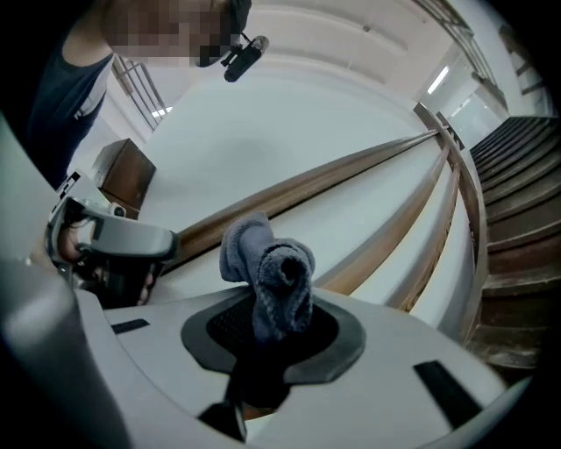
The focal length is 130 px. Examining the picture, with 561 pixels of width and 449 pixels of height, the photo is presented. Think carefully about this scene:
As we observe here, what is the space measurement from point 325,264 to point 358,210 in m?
0.181

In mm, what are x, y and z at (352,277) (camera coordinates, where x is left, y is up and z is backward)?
(-124, -96, -203)

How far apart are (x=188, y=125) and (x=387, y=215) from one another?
30.71 inches

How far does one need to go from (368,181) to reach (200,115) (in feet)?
2.260

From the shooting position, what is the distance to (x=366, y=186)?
1.232ft

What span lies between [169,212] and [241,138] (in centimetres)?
30.3

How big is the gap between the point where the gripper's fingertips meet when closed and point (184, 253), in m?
0.169

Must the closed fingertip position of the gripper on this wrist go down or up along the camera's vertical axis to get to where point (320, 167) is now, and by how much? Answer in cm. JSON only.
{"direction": "up", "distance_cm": 16.9}

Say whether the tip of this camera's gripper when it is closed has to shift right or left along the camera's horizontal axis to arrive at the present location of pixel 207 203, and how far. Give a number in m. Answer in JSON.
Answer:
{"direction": "left", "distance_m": 0.174}

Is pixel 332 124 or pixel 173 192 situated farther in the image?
pixel 332 124

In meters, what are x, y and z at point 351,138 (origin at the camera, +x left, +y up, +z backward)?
(-0.276, 0.324, -0.432)

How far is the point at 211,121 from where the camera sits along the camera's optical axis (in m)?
0.393

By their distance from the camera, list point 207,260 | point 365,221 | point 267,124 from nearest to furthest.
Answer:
1. point 207,260
2. point 365,221
3. point 267,124

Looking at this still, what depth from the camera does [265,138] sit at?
38.0 centimetres

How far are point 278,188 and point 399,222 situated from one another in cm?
28.8

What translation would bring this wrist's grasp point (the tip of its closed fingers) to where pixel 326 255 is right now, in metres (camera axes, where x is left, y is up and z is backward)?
(-0.114, -0.027, -0.192)

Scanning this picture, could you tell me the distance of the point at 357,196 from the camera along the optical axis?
14.08 inches

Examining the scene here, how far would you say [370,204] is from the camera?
356 millimetres

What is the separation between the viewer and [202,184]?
12.37 inches

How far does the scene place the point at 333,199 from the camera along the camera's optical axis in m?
0.345

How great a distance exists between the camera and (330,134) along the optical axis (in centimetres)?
42.1

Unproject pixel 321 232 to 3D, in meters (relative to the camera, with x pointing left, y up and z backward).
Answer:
(-0.098, -0.026, -0.314)

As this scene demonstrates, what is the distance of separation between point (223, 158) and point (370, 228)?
0.463 m

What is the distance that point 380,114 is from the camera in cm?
57.5

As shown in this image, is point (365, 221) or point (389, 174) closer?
point (365, 221)

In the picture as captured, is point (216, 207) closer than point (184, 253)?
No

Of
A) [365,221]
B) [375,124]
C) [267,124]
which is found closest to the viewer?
[365,221]
